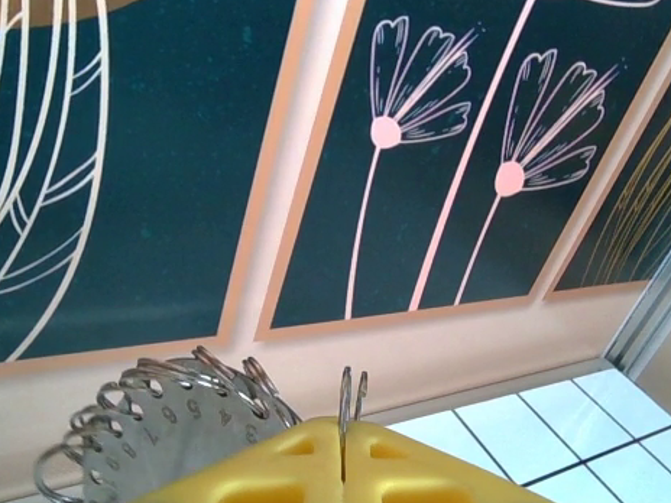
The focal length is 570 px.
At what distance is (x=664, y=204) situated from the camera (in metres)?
0.65

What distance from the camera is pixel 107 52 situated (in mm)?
273

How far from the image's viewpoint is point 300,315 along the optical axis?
0.45 meters

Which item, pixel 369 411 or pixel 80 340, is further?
pixel 369 411

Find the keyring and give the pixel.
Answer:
[168, 419]

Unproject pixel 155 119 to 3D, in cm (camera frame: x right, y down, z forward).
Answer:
(-9.6, -7.1, 30.3)

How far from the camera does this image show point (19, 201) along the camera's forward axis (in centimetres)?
29.1

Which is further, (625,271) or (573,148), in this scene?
(625,271)

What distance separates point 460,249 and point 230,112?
0.854 feet

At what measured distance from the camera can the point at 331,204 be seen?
0.40 metres

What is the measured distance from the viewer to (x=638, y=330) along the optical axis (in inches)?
30.89

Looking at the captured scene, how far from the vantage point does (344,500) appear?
6.7 centimetres

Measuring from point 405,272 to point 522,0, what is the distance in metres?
0.22

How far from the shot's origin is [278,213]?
1.249ft

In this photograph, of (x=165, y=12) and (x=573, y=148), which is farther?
(x=573, y=148)

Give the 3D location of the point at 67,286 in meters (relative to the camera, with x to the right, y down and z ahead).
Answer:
(-0.157, 0.021, 0.333)

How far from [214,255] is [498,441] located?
0.36 metres

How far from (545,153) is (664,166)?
0.676ft
